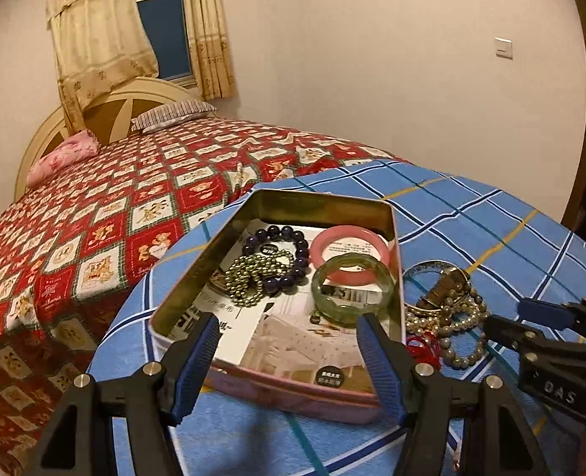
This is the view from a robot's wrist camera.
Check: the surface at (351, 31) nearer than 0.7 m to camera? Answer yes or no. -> No.
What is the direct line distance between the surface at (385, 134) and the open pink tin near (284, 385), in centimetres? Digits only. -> 163.9
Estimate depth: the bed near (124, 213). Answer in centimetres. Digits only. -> 39.7
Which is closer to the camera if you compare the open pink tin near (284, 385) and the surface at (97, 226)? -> open pink tin near (284, 385)
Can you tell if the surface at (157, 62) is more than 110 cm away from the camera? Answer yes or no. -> Yes.
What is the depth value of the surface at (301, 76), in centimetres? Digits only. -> 183.2
